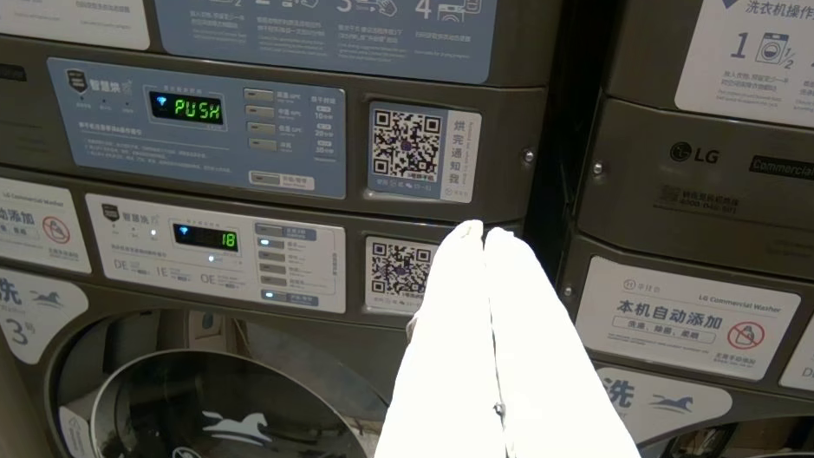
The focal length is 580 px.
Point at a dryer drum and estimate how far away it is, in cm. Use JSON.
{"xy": [232, 457], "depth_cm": 80.1}
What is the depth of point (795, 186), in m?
0.471
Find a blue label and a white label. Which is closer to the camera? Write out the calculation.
Blue label: pixel (379, 19), depth ≈ 46.3 cm
White label: pixel (667, 318), depth ≈ 56.2 cm
Comparison: 46.3 < 56.2
Closer to the camera: blue label
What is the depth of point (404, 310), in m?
0.619
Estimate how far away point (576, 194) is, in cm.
55.2
